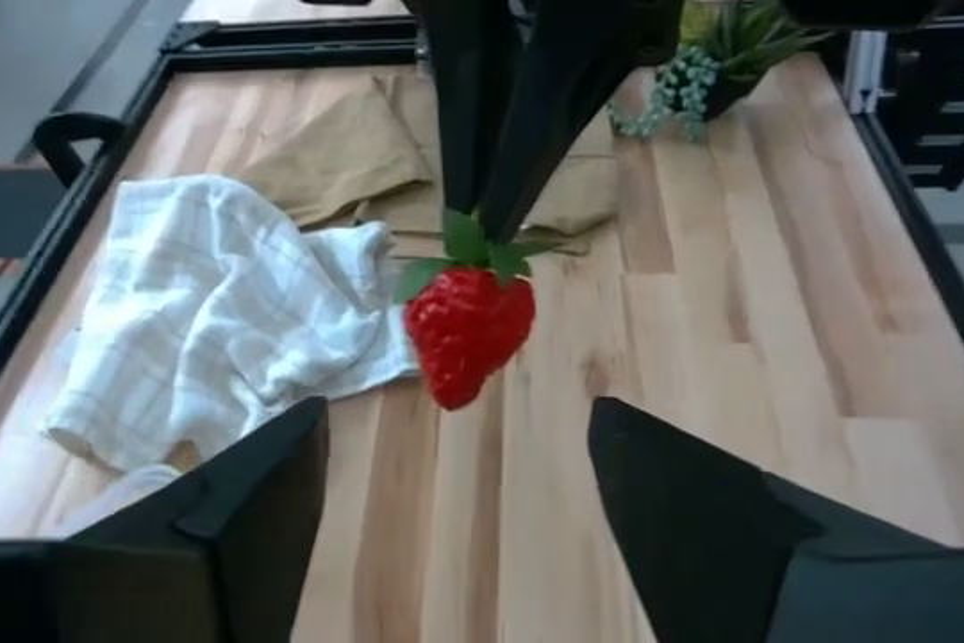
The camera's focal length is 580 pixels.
**Question:** my fingertips and the red toy strawberry, less than 0.019 metres apart? (Y/N)
**Answer:** N

